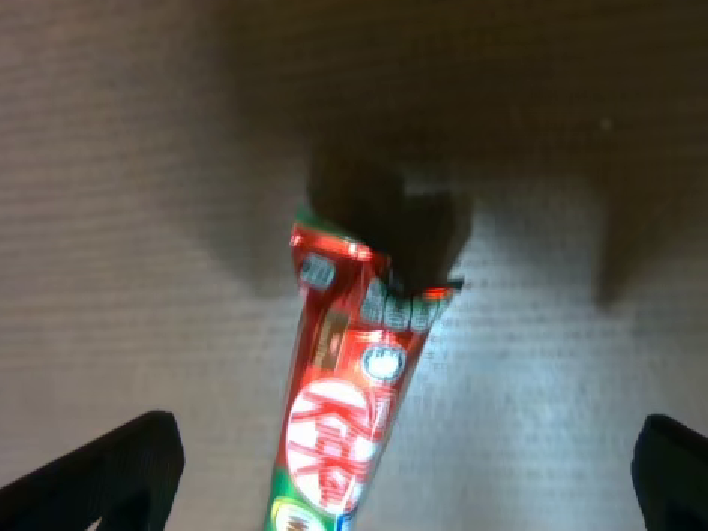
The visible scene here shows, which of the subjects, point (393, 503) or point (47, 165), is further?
point (393, 503)

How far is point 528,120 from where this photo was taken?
9.4 centimetres

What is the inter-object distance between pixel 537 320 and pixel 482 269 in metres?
0.019

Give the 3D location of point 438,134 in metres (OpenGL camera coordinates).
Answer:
(0.018, 0.027, -0.099)

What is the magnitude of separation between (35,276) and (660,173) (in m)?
0.155

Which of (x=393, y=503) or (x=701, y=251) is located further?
(x=393, y=503)

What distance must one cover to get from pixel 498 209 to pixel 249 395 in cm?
8.6

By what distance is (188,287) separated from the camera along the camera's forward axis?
0.424 feet

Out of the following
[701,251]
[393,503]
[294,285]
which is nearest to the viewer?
[701,251]

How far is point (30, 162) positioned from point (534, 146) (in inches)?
4.61

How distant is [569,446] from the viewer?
0.408 feet

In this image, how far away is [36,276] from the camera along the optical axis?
139mm

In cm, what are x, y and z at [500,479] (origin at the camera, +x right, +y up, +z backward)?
(4.1, -6.1, -13.4)

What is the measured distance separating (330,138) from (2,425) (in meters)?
0.148

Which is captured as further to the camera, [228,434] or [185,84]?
[228,434]

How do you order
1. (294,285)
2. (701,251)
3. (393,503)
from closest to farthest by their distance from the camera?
(701,251)
(294,285)
(393,503)

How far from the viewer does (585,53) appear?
87 millimetres

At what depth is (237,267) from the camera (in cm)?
12.4

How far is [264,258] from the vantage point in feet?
0.397

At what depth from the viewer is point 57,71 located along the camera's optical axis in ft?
0.370

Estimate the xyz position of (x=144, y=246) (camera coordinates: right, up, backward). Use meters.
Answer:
(-0.052, 0.005, -0.127)

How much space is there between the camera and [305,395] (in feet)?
0.352
